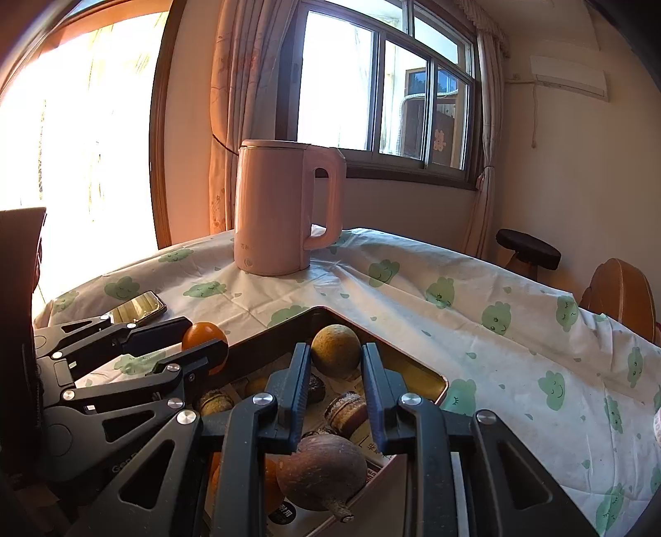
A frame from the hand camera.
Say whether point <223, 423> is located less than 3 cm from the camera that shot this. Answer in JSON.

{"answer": false}

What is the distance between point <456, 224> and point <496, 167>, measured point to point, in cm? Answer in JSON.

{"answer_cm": 80.5}

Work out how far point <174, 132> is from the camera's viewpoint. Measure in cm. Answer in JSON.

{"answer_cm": 71.7}

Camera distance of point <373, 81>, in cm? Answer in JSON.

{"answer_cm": 112.2}

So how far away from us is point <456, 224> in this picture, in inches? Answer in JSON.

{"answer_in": 77.0}

